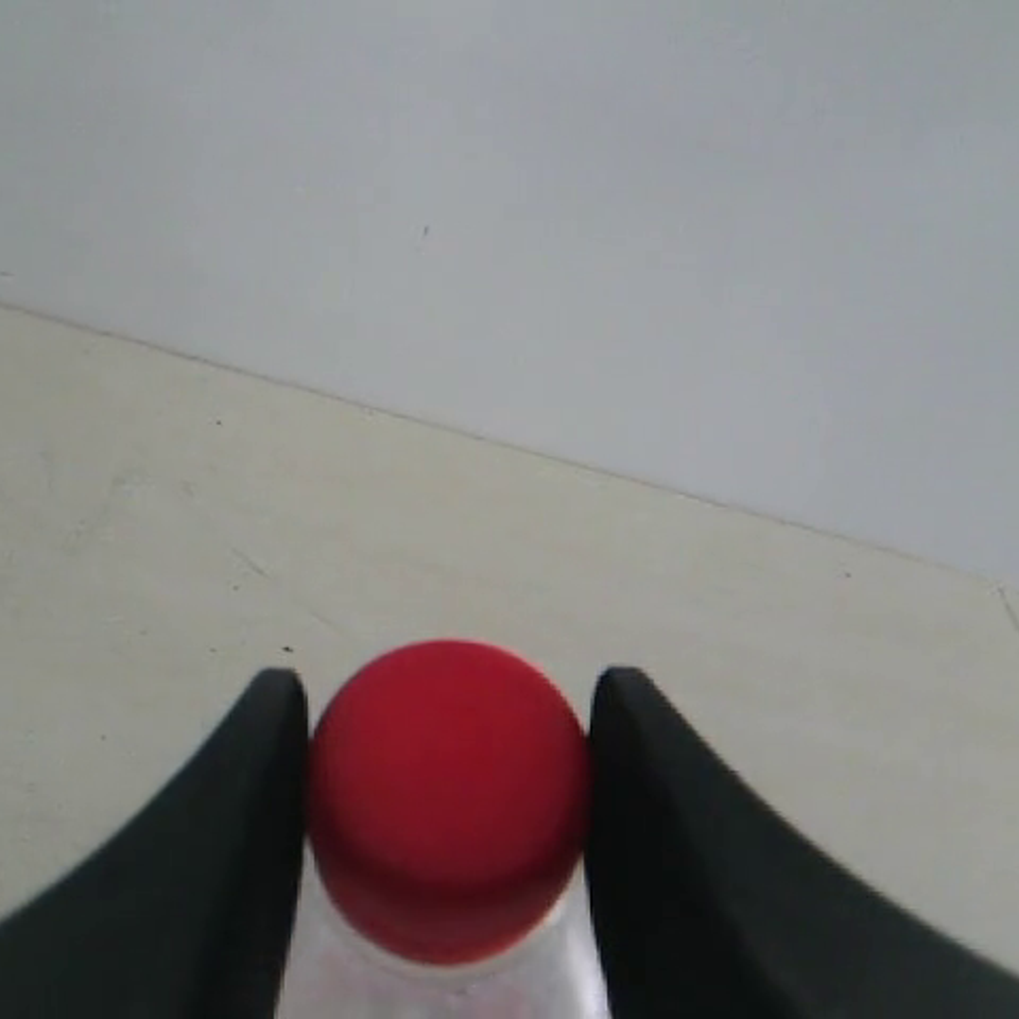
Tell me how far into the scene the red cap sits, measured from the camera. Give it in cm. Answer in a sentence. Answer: I'd say 10.4 cm.
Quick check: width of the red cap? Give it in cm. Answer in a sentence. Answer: I'd say 2.8 cm.
